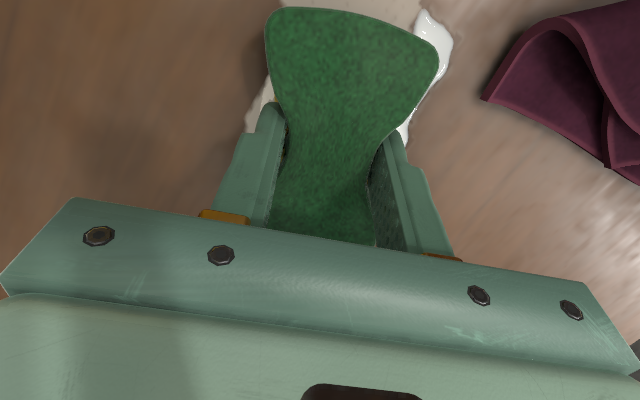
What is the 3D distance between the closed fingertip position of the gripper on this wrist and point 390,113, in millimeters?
32

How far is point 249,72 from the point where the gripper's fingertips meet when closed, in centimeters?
4.6

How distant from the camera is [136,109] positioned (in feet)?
0.515

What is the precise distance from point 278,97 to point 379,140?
0.042 m

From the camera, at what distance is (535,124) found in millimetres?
163

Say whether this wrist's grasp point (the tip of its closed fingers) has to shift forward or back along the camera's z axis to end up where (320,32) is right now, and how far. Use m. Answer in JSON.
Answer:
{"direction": "back", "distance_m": 0.035}

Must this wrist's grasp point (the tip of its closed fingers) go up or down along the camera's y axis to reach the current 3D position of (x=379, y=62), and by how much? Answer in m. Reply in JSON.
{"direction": "up", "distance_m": 0.020}

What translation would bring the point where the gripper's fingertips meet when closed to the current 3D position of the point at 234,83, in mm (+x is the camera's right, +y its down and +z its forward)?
(-43, -24, 3)

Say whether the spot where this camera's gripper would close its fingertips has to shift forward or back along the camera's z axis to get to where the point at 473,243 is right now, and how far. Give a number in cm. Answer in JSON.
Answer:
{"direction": "forward", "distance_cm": 4.2}

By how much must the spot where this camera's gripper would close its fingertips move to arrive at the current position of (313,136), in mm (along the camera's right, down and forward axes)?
(-7, 5, -19)

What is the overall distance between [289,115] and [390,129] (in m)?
0.040

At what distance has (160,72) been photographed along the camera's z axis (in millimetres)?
150

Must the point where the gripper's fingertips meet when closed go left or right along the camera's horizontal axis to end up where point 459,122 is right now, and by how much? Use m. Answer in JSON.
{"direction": "right", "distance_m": 0.064}

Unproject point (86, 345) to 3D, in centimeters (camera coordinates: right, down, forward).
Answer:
(-3.1, 1.9, 4.4)

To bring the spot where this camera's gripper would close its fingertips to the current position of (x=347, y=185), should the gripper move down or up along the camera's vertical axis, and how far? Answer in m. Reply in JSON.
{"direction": "down", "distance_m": 0.023}

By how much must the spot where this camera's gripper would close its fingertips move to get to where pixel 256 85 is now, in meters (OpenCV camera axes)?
(-0.033, -0.023, 0.004)

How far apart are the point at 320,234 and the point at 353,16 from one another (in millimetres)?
87

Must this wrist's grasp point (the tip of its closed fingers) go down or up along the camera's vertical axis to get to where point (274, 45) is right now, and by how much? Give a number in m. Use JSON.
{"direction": "up", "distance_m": 0.024}

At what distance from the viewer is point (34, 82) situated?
15.1 cm

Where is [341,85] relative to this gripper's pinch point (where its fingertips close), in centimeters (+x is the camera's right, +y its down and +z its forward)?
(0.4, -1.3, -2.7)
